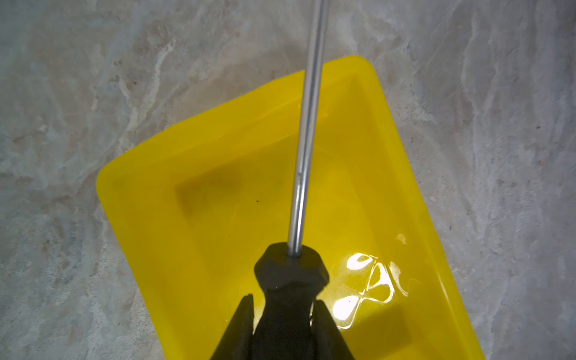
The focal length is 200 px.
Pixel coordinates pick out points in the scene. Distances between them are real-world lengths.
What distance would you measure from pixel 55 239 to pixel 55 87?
0.432ft

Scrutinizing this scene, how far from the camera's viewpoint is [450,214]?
190mm

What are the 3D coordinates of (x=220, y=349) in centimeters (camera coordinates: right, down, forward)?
(-1.7, 4.3, 5.6)

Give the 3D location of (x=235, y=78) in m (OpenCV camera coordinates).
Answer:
(-0.044, -0.092, 0.188)

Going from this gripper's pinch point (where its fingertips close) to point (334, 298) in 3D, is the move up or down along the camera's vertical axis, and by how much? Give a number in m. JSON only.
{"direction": "down", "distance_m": 0.047}

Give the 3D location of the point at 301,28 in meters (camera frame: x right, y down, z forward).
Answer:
(0.017, -0.136, 0.189)

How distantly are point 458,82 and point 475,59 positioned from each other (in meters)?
0.03

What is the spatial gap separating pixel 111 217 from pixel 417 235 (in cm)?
19.2

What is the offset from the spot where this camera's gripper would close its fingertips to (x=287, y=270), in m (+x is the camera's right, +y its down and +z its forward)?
(0.002, -0.019, -0.016)

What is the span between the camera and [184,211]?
183 mm

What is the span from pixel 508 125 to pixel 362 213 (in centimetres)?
16.1

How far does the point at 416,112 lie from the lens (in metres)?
0.19

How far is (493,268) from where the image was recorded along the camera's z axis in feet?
0.63

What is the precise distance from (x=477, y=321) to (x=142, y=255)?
0.957 feet

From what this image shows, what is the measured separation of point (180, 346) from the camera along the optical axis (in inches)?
5.01

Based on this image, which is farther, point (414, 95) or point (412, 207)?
point (414, 95)

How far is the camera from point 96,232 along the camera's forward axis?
0.19m

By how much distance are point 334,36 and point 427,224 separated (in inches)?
6.72

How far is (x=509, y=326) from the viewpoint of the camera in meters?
0.19

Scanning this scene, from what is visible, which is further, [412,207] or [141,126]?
[141,126]

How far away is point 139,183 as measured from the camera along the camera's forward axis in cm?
14.5

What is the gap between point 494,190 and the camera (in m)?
0.19

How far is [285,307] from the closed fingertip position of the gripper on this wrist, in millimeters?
25

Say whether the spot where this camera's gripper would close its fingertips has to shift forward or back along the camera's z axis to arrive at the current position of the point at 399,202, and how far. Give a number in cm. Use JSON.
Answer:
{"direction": "forward", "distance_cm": 4.2}

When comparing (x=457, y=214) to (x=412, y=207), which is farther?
(x=457, y=214)
